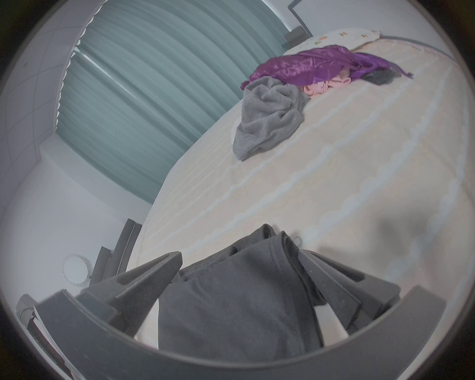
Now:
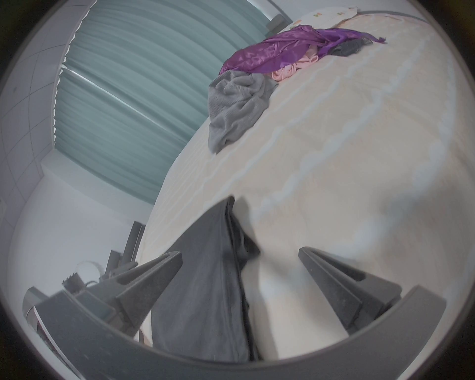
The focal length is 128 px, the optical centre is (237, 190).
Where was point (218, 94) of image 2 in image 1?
[256, 99]
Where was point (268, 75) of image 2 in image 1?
[301, 88]
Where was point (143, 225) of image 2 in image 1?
[138, 224]
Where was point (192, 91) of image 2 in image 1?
[203, 92]
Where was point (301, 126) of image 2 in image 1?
[351, 149]
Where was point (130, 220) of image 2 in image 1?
[125, 218]
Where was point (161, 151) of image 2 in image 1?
[164, 150]
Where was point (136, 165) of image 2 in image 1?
[136, 161]
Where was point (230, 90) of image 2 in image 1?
[271, 97]
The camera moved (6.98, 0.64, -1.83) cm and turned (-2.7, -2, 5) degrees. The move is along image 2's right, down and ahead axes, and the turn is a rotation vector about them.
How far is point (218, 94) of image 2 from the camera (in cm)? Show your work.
Same point in image 1: (256, 99)
Lens distortion: too large to triangulate
Depth ≈ 23.3 cm
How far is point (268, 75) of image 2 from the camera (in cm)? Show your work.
Same point in image 1: (301, 88)
Lens distortion: too large to triangulate
Depth ≈ 25.9 cm
